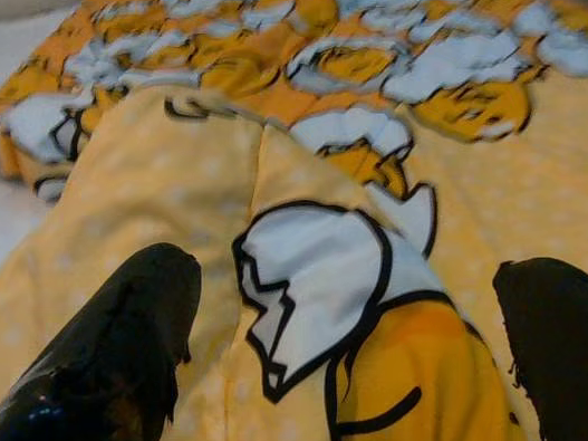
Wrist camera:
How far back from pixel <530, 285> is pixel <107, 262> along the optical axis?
Pixel <107, 262> sits 16.3 centimeters further back.
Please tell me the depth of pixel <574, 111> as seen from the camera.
The depth is 42.0 centimeters.
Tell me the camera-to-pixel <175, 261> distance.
The depth is 9.5 centimeters.
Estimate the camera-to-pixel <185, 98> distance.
Approximately 29.0 centimeters.
